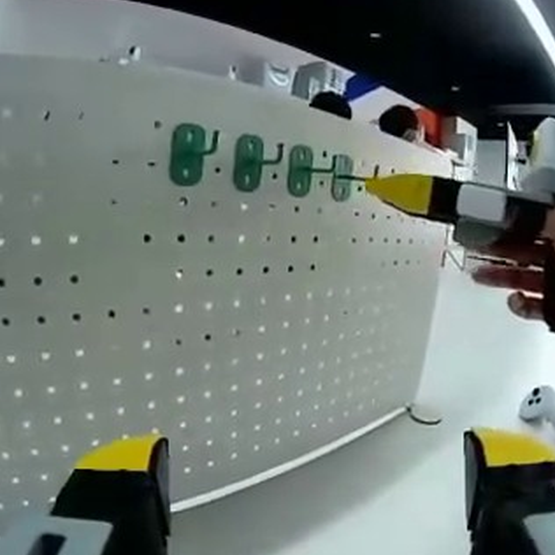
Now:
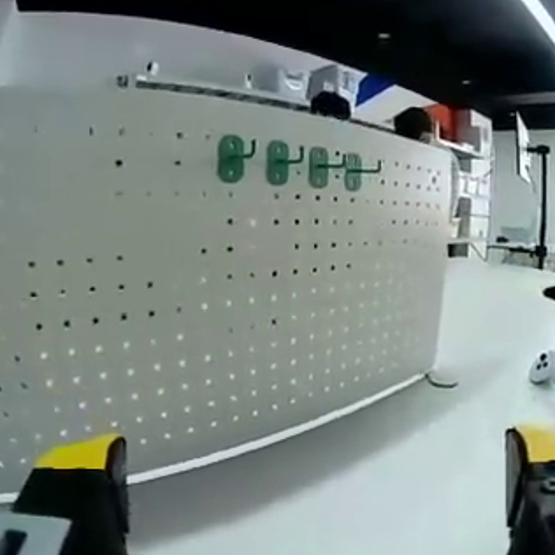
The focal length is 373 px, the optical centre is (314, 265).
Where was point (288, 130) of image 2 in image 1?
[263, 122]
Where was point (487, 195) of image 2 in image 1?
hidden
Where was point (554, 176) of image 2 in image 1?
hidden
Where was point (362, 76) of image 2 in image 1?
[350, 75]
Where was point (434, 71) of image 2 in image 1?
[423, 74]
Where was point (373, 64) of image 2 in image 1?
[362, 64]
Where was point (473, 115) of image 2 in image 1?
[459, 122]
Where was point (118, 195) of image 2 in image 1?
[40, 199]
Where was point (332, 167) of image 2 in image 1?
[316, 171]
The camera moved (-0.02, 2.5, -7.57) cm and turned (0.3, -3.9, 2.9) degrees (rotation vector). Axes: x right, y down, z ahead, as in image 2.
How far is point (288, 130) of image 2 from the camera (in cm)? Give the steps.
Match in image 1: (263, 122)
Lens distortion: too large to triangulate
Depth by eye ≈ 36.0 cm
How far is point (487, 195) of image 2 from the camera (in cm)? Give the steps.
Match in image 1: hidden, so can't triangulate
Depth by eye ≈ 468.2 cm
